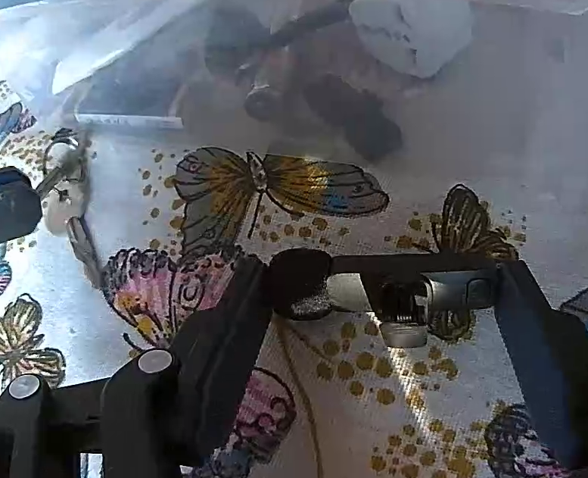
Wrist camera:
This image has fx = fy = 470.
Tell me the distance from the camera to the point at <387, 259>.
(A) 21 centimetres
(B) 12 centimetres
B
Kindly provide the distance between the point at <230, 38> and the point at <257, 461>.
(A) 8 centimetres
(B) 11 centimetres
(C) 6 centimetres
B
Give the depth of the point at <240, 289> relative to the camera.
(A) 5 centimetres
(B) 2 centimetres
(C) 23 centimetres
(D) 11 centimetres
D
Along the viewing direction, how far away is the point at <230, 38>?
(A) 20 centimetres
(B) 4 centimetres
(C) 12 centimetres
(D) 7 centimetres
C
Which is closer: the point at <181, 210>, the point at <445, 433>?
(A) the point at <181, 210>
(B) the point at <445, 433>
B
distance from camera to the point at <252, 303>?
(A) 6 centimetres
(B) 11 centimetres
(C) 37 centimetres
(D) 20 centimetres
B
